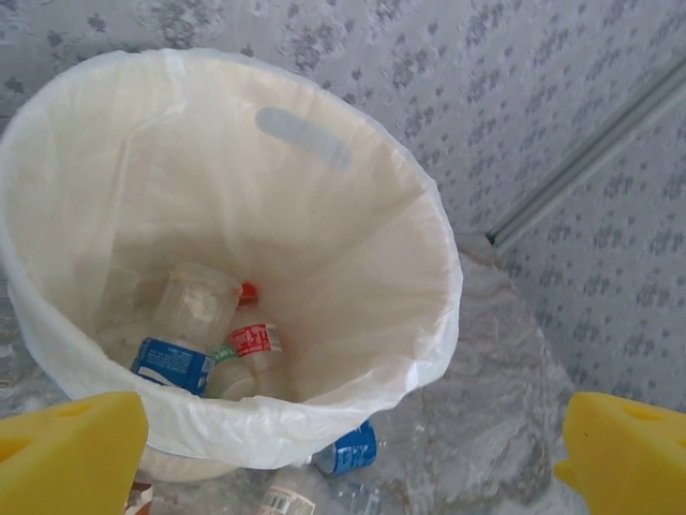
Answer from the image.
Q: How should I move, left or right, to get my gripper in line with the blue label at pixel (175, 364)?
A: Left.
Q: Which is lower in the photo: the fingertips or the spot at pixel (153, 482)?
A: The spot at pixel (153, 482).
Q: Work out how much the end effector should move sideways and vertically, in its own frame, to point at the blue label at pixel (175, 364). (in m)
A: Left by 0.137 metres, down by 0.141 metres.
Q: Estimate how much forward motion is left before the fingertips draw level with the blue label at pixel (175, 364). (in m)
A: 0.186 metres.
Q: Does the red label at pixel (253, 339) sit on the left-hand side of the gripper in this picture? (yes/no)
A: Yes.
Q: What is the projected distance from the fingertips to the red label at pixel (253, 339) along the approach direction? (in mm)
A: 298 millimetres.
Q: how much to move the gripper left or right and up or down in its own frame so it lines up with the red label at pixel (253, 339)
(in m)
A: Left by 0.106 metres, down by 0.200 metres.
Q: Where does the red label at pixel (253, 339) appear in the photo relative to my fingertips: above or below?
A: Above.
